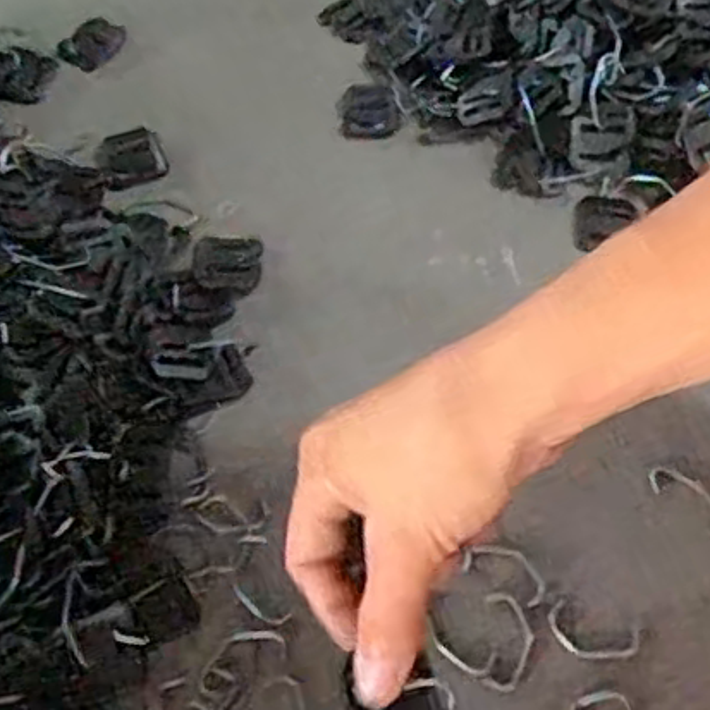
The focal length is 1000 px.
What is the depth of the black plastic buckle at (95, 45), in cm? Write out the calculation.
Edge pixels: (70, 65), (119, 24)
True size ≈ 3.7 cm
Size in the image = √((119 − 70)² + (65 − 24)²) = 64 px
Distance from the camera = focal length × true size ÷ size in the image = 1000 × 3.7 ÷ 64 = 57.8 cm
